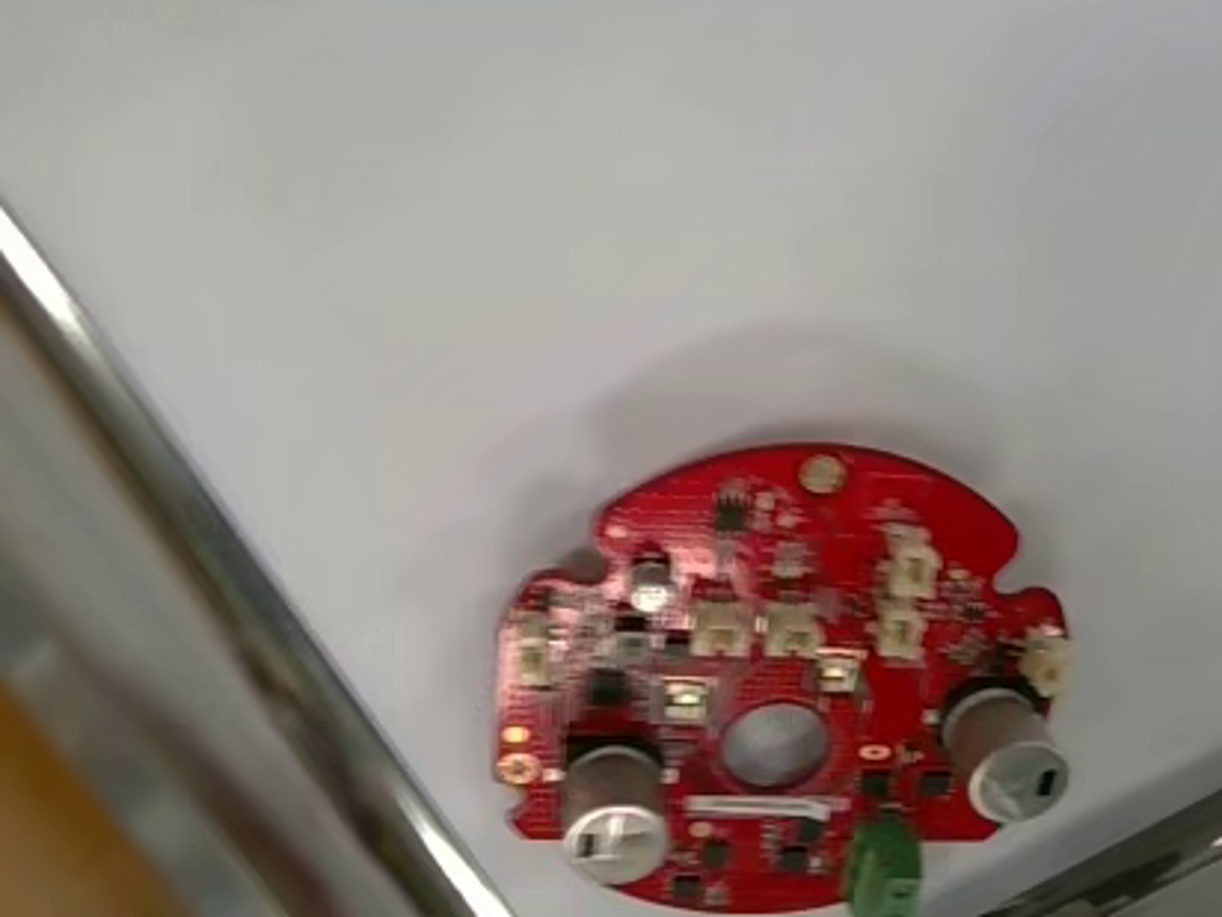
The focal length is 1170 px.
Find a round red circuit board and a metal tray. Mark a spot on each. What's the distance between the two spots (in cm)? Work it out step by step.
Round red circuit board: pixel (778, 689), depth ≈ 18.5 cm
Metal tray: pixel (327, 773), depth ≈ 18.3 cm
Gap in the image plane ≈ 7.2 cm
Depth gap = 18.5 − 18.3 = 0.2 cm
Distance = √(gap in the image plane² + depth gap²) = √(7.2² + 0.2²) = 7.2 cm
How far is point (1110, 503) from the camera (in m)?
0.193
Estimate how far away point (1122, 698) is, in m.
0.205
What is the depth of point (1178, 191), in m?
0.178
